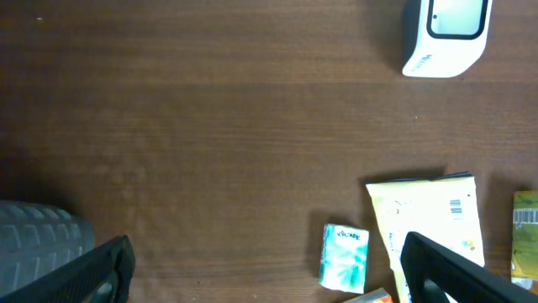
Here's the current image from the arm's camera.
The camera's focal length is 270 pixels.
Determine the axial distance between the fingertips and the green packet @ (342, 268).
Approximately 6.5 in
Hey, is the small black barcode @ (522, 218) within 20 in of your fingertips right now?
Yes
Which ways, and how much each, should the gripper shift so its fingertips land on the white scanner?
Right by 8.9 in; up by 2.7 in; forward by 12.4 in
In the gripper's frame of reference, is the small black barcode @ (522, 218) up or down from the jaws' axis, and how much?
Down by 6.3 in
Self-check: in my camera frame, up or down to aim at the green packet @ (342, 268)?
Down
